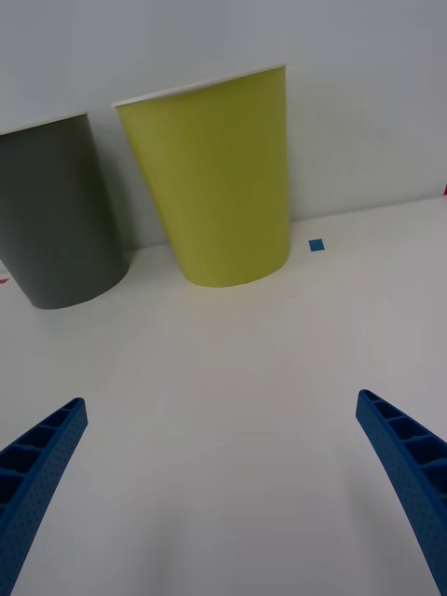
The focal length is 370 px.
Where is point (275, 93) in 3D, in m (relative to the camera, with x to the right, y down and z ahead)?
(0.053, -0.207, 0.366)

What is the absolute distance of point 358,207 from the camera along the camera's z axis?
1.941 ft

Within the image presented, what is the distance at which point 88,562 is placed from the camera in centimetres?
22.0

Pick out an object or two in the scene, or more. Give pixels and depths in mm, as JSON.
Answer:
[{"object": "gray bin", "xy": [60, 215], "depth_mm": 451}, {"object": "light green bin", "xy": [219, 182], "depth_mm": 389}]

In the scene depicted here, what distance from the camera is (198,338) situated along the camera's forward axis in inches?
15.36

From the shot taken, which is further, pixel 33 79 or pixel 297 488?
pixel 33 79

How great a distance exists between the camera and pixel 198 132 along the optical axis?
0.357 m

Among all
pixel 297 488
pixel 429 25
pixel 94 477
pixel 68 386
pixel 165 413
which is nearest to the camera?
pixel 297 488

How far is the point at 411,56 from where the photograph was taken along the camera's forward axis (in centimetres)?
47.3

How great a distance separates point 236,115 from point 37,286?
0.344 metres

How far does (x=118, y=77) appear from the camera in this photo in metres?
0.498

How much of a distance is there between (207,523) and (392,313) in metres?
0.256

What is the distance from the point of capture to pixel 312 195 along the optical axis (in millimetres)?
584

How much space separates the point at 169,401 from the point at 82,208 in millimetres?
287

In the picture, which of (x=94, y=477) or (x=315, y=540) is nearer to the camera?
(x=315, y=540)

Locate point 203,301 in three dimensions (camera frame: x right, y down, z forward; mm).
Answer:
(-23, 3, 452)

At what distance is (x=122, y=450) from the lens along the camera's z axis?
0.286m

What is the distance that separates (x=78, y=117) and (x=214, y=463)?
0.415 meters
